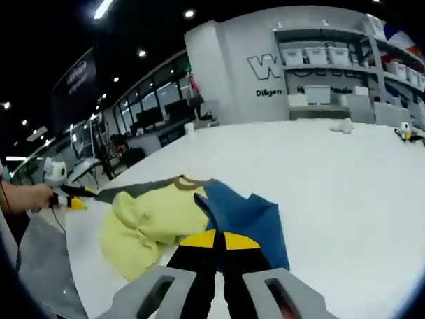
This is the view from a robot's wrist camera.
> Estimate the camera's range to the blue sleeve at (x=247, y=216). Report lengths in m. Number only.
0.258
> Find the distance between the surface at (x=138, y=222) and the camera. Report lengths in m. Number only.
0.273
> Please compute the straight-line distance between the surface at (x=300, y=149) and the blue sleeve at (x=247, y=216). Report lengths in m. Number only.
0.353
> The surface at (x=168, y=194) and the surface at (x=299, y=84): which one is nearer to the camera?
surface at (x=168, y=194)
